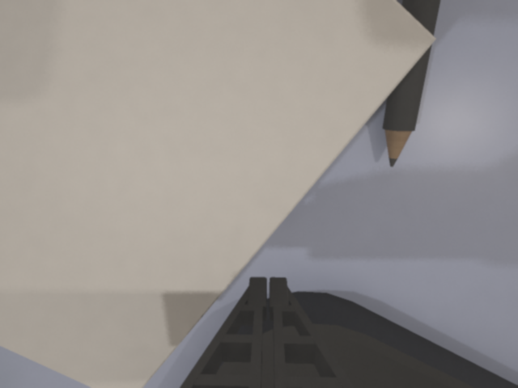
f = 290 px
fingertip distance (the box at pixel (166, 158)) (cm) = 7.5
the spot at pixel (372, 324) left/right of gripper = right
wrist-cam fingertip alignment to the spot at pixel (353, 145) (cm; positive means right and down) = +4.0, -5.5
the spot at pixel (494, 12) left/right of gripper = right
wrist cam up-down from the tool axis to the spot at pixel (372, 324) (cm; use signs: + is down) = +4.2
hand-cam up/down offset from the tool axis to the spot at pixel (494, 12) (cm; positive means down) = -11.0
